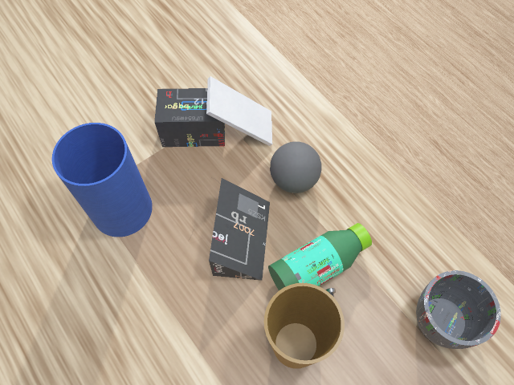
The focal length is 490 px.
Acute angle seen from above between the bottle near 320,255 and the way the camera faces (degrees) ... 59
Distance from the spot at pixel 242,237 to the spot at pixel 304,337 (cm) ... 12.8
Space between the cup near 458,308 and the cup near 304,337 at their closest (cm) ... 9.5
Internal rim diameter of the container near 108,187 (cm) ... 6.9
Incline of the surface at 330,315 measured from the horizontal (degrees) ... 84
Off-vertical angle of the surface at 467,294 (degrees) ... 10
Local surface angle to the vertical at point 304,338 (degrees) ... 90
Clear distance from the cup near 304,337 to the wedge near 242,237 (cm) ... 5.5
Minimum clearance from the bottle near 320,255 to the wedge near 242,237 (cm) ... 1.2
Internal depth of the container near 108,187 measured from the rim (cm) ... 12.3
